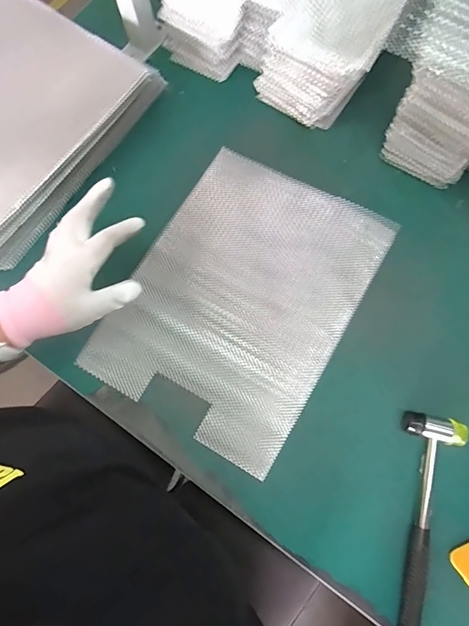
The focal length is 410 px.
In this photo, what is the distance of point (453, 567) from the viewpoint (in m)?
0.410

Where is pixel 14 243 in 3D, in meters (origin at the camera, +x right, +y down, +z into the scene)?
(-0.266, -0.084, 0.497)

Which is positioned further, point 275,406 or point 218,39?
point 218,39

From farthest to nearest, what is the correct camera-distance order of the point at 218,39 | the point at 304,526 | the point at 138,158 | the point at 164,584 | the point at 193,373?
the point at 138,158 → the point at 218,39 → the point at 193,373 → the point at 304,526 → the point at 164,584

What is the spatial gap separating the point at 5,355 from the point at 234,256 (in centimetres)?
27.0

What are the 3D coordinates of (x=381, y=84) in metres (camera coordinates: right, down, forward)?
(0.185, -0.288, 0.517)

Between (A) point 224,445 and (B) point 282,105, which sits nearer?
(A) point 224,445

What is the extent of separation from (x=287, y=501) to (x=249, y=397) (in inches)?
4.47

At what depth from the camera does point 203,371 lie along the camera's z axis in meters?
0.473

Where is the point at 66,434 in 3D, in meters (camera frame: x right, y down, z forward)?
(-0.137, 0.100, 0.337)

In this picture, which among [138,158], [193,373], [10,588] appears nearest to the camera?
[10,588]

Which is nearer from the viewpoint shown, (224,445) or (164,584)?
(164,584)

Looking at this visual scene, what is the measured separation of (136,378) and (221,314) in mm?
123

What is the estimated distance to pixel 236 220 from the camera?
1.666 feet

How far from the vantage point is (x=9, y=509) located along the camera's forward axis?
243mm

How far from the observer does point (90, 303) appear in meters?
0.414

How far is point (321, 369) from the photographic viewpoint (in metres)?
0.462

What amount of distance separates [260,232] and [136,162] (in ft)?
0.767

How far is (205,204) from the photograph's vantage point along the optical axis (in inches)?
20.13

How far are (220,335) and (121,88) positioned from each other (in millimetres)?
314

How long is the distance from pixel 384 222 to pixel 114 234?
0.312 metres

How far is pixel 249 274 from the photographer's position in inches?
19.59

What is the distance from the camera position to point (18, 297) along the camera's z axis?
406 millimetres
